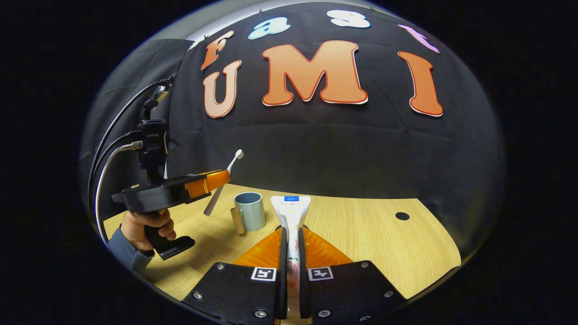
**The grey-blue cup at 250,210: less than 200 millimeters from camera?**
Nope.

**How far is the white toothpaste tube at 291,208 from the light wooden desk at 370,243? Reply in plain English.**
The vector from the white toothpaste tube at 291,208 to the light wooden desk at 370,243 has a length of 264 millimeters.

**Find the distance between the light wooden desk at 370,243 and the camera. Reply in plain English.**
The distance between the camera and the light wooden desk at 370,243 comes out to 262 millimeters.

**How far away does the white toothpaste tube at 291,208 sit from the point where this was shot? Reply in plain English.**
From where the picture was taken, the white toothpaste tube at 291,208 is about 163 millimeters away.

**How far would I have to move to get from the surface at 294,234 to the grey-blue cup at 250,210 in a straight line? Reply in plain English.**
From the surface at 294,234 to the grey-blue cup at 250,210 it is 224 millimeters.

